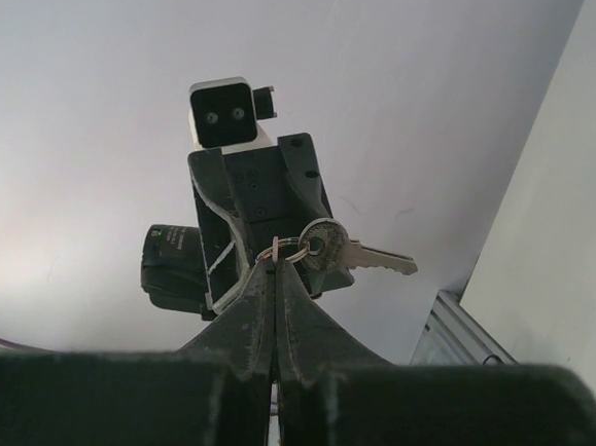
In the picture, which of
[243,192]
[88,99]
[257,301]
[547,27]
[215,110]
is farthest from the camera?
[547,27]

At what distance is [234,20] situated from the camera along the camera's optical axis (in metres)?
0.64

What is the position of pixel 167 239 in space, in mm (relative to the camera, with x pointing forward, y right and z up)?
(336, -100, -13)

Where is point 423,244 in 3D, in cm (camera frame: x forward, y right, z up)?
(78.5, 21.8, -3.7)

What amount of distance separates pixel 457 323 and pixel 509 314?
0.12 metres

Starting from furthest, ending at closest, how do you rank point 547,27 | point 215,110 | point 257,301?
1. point 547,27
2. point 215,110
3. point 257,301

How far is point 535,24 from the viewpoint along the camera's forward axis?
69.0 cm

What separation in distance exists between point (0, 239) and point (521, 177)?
818 mm

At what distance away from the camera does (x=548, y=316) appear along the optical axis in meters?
0.56

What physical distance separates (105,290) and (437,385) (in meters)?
0.79

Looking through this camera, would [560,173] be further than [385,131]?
No

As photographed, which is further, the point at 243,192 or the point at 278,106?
the point at 278,106

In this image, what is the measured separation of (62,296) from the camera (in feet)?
2.40

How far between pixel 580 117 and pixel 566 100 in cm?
4.3

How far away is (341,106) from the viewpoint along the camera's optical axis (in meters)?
0.70

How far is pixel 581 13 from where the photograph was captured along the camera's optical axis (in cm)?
63.0

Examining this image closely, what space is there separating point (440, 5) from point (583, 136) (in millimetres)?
279

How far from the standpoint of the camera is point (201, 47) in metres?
0.64

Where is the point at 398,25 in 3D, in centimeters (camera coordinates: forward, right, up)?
(66.9, 15.2, 29.9)

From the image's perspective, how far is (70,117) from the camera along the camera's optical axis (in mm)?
649

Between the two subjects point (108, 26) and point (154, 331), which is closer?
point (108, 26)

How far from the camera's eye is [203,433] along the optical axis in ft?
0.10

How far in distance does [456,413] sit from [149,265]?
324 millimetres
